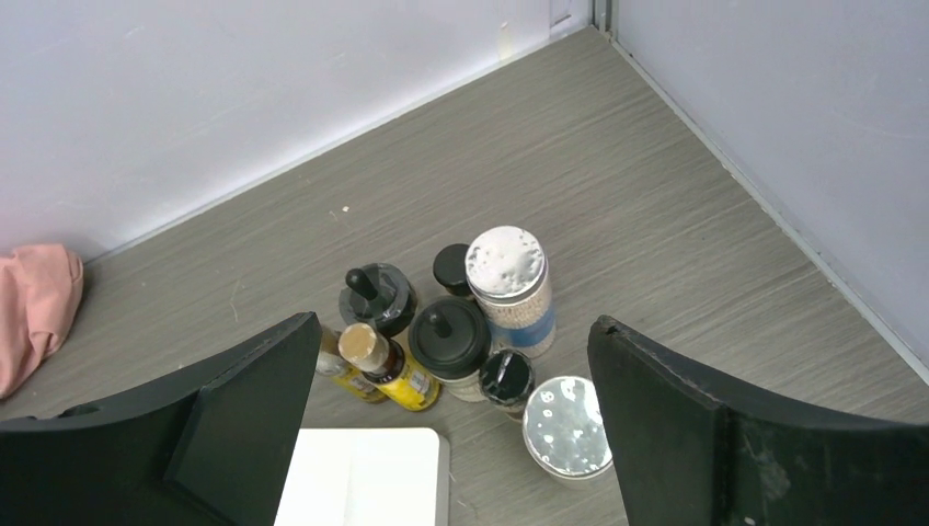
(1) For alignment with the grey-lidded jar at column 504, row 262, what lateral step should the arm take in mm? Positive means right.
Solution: +36
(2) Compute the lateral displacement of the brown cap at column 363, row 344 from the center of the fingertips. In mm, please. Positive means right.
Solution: -63
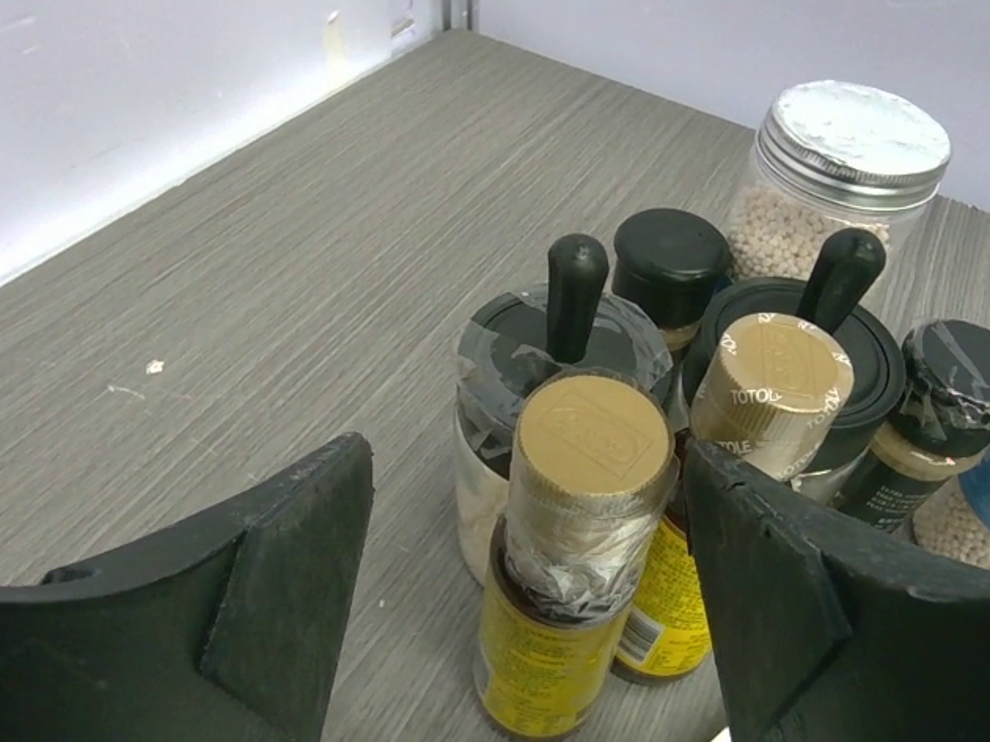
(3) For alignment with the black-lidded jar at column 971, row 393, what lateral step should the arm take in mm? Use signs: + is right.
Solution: +131
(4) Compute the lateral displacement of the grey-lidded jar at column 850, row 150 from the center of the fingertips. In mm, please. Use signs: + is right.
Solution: +97
